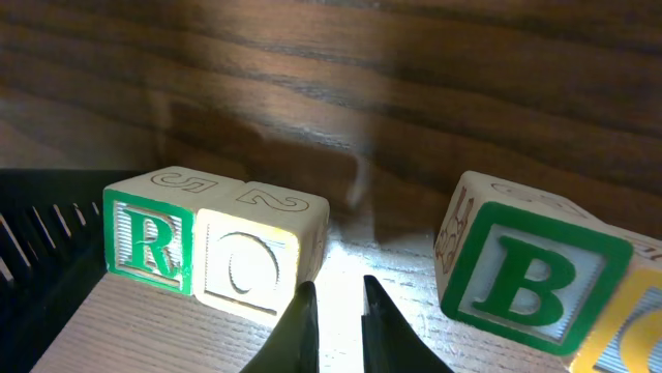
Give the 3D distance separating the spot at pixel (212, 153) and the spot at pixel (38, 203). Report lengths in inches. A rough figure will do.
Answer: 2 inches
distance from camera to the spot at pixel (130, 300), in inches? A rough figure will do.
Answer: 6 inches
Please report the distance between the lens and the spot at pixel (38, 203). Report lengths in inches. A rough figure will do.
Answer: 4 inches
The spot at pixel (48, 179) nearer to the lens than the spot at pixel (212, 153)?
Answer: yes
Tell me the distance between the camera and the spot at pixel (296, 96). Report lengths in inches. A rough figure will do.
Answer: 4 inches
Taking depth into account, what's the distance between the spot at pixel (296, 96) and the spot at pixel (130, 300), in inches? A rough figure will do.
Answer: 5 inches
